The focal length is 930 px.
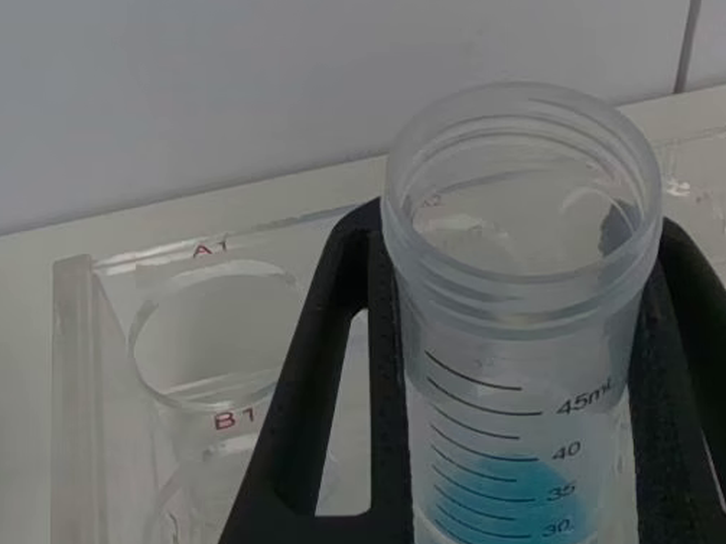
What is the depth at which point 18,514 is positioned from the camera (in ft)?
0.774

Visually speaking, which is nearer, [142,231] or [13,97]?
[13,97]

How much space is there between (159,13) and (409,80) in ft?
0.241

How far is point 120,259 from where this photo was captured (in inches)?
10.74

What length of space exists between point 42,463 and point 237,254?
75mm

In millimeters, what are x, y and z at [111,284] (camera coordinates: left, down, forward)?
(70, 4, 268)

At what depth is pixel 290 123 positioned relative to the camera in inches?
10.84

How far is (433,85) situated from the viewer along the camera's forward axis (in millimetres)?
277

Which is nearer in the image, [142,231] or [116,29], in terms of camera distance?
[116,29]

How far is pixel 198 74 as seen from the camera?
10.12 inches

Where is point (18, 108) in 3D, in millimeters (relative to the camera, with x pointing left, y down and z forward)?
(91, -43, 253)

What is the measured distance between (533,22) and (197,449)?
0.151 m

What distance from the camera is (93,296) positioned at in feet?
0.870

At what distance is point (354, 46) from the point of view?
0.261 metres

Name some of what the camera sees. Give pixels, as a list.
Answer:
- blue tube (510, 440)

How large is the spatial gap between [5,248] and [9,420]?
0.055m

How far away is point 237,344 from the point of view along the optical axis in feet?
0.816
